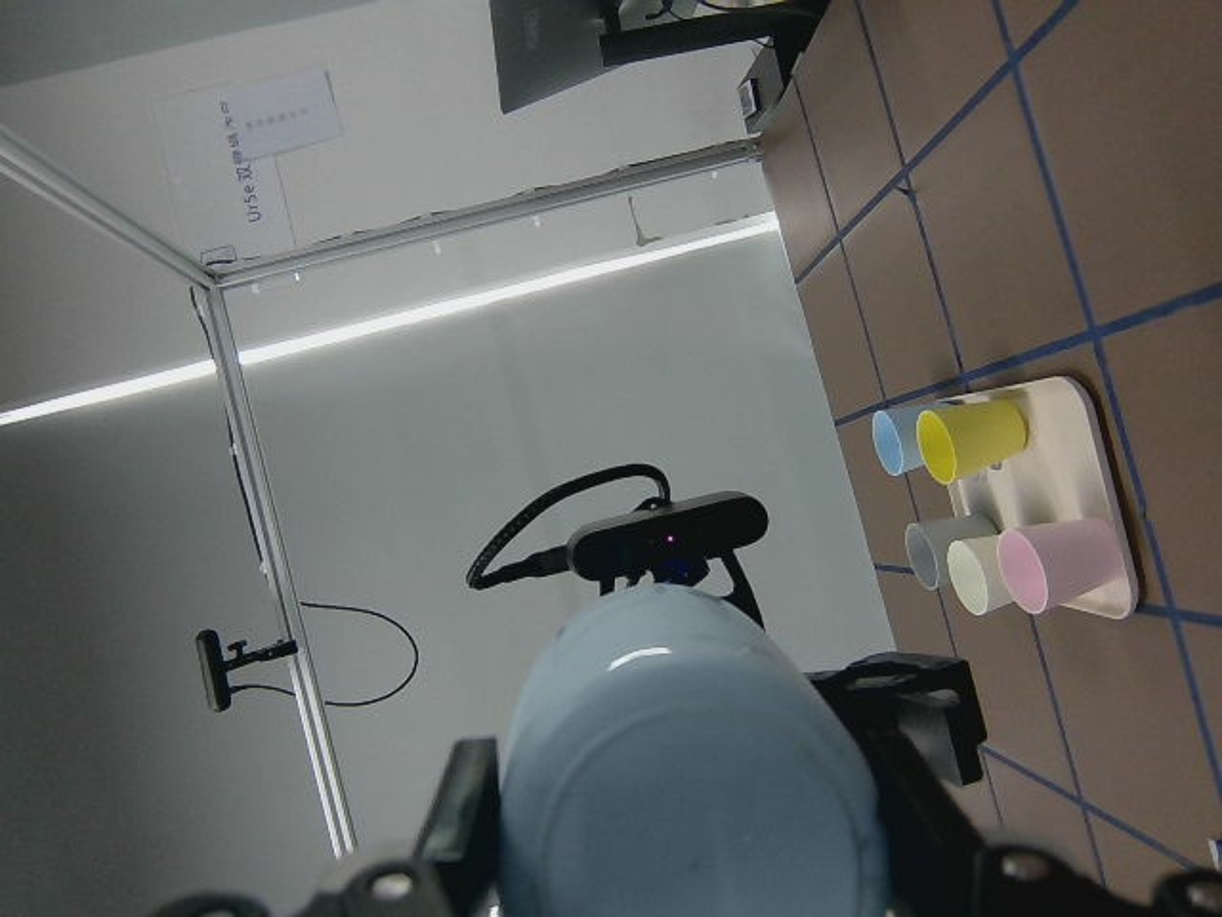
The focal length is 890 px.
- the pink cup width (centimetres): 6.3
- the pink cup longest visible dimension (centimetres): 10.1
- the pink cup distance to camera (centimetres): 74.9
